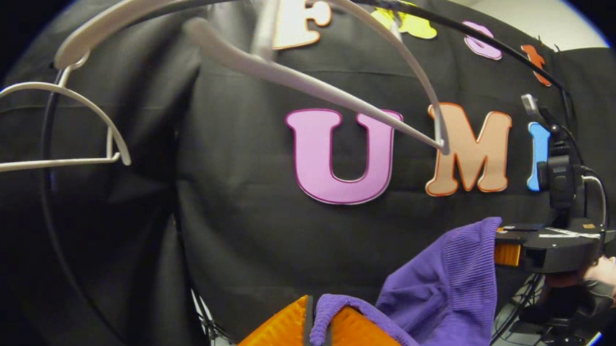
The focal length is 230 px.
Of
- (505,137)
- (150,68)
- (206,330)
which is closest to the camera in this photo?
(150,68)

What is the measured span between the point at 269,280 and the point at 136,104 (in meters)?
0.66

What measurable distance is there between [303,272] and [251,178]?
1.112 feet

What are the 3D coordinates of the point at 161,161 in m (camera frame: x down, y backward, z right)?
(-0.045, -0.532, -0.396)

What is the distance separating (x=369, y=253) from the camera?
595 millimetres

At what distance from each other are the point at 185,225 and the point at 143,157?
0.886ft

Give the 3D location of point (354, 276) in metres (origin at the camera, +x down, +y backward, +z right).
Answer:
(0.344, -0.600, 0.134)

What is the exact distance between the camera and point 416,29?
0.56 meters

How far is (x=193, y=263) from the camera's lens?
61.5 centimetres

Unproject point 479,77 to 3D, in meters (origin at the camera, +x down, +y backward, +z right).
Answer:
(-0.369, -0.533, 0.544)

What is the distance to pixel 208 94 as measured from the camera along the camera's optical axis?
2.003 feet

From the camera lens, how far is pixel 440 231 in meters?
0.58

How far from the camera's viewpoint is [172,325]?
45.0 centimetres

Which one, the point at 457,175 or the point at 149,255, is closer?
the point at 149,255

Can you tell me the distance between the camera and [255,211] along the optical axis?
1.989 ft

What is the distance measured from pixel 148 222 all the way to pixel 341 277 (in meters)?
0.57

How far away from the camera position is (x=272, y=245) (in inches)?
23.85

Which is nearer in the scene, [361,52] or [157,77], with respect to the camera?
[157,77]

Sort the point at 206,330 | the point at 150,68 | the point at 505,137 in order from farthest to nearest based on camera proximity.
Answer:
the point at 206,330, the point at 505,137, the point at 150,68

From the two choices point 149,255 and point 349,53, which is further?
point 349,53

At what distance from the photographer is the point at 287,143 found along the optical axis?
60.6 cm

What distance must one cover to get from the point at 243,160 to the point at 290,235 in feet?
0.87

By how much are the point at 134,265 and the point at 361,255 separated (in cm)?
62.2
